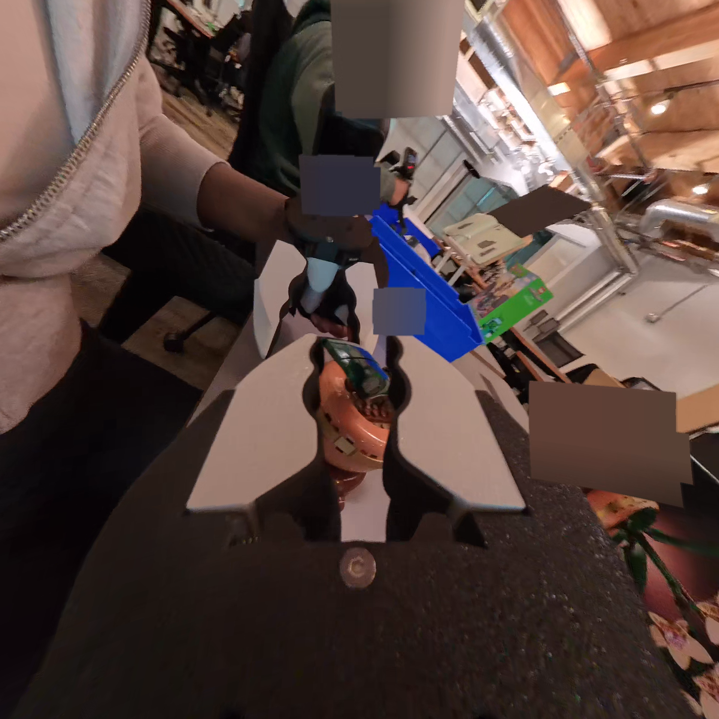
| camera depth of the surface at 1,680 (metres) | 0.153 |
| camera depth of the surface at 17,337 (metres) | 0.162 |
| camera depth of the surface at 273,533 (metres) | 0.057 |
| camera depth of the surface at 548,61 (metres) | 3.819 |
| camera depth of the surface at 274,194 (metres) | 0.326 |
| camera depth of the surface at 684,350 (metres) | 4.114 |
